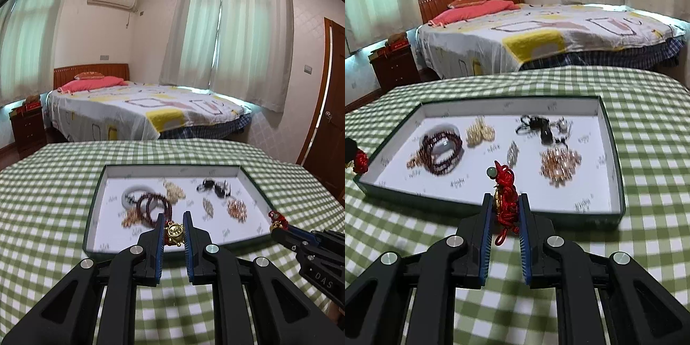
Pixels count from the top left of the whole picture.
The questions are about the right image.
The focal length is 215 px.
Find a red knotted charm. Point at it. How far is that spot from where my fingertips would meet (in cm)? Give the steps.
Where the fingertips would meet: pixel (507, 206), depth ≈ 12.9 cm
Red knotted charm: pixel (506, 194), depth ≈ 11.2 cm
Ahead = object depth - fingertip depth = 11.2 - 12.9 = -1.7 cm
Right of the fingertips ≈ -0.1 cm
Down from the fingertips ≈ -1.2 cm
Straight-line distance = √(ahead² + right² + down²) = √((-1.7)² + (-0.1)² + (-1.2)²) = 2.1 cm
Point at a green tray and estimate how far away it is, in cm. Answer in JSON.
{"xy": [616, 166], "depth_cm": 19.7}
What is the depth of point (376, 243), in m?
0.200
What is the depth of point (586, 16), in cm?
96.1
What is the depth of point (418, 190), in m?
0.257
